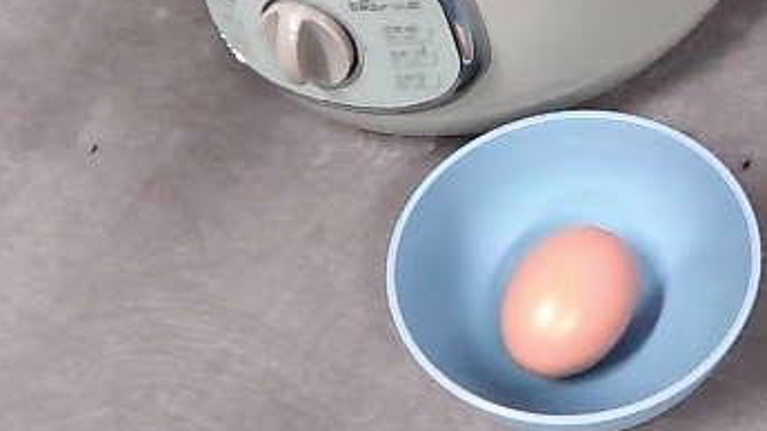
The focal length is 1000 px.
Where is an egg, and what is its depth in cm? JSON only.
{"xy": [574, 292], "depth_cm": 34.4}
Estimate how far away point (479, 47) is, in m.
0.359
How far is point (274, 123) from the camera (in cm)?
47.6
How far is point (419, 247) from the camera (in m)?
0.365
